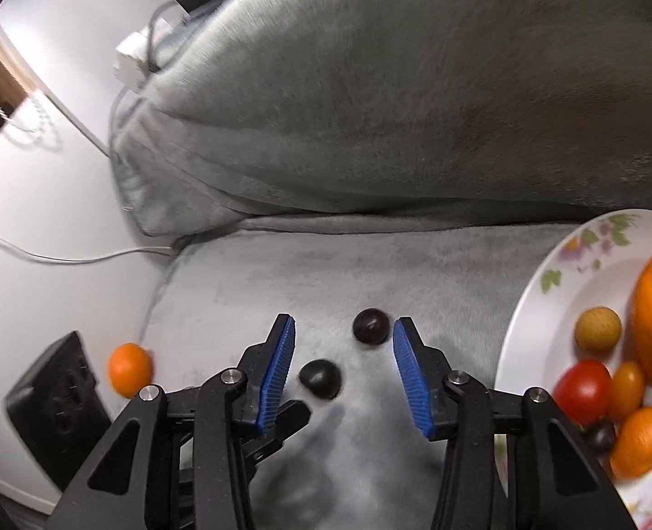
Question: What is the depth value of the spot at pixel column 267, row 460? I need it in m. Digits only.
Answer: 0.169

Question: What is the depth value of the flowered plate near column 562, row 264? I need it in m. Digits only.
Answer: 0.105

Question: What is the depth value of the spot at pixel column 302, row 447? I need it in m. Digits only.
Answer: 0.162

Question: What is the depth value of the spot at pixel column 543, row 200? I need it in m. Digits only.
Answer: 0.128

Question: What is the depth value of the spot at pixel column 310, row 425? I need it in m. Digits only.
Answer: 0.169

